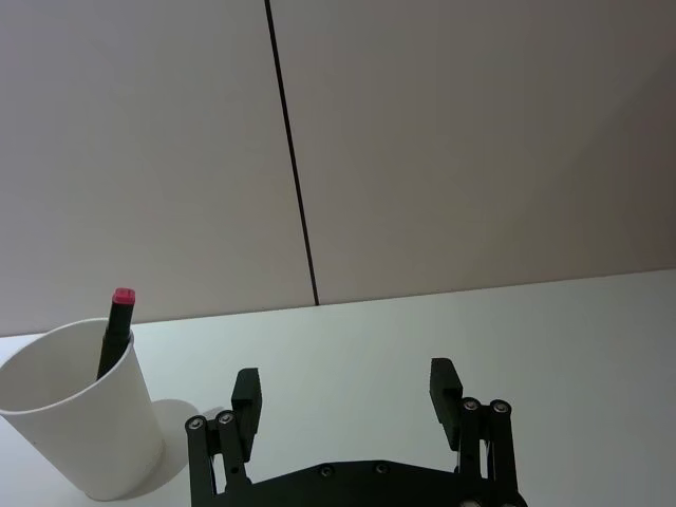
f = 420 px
Which lies at a shorter distance from the camera: the surface at <91, 484> or the surface at <308, 131>? the surface at <91, 484>
The cup at <83, 424> and the surface at <274, 428>: which one is nearer to the camera? the cup at <83, 424>
Compute the depth of the surface at <338, 168> in camera coordinates. Measure in inches. 16.2 inches
